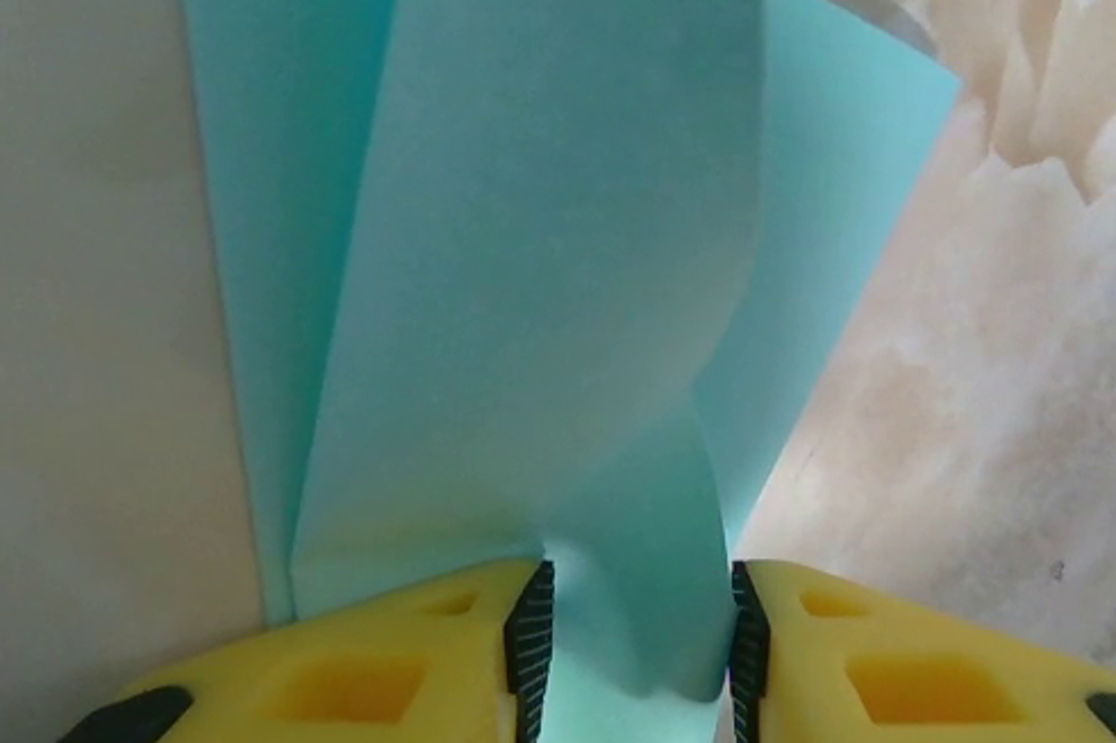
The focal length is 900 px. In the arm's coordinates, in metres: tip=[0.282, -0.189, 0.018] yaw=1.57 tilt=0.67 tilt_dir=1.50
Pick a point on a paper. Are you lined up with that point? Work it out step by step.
Paper: at (535, 312)
Going straight down, the gripper lands at: (635, 599)
Gap right in the image ≈ -0.009 m
Gap up in the image ≈ 0.038 m
Image right, in the arm's axes = (cos(yaw), sin(yaw)) = (cos(1.57), sin(1.57)) = (0.001, 1.000)
Image up, in the arm's axes = (-sin(yaw), cos(yaw)) = (-1.000, 0.001)
Move = gap right * image right + gap up * image up = -0.009 * (0.001, 1.000) + 0.038 * (-1.000, 0.001) = (-0.038, -0.009) m
Target = tip + move = (0.282, -0.189) + (-0.038, -0.009) = (0.244, -0.198) m
Length of the move = sqrt((-0.038)^2 + (-0.009)^2) = 0.039 m
Lined up (within 0.02 m)? 0.039 >= 0.02, so no
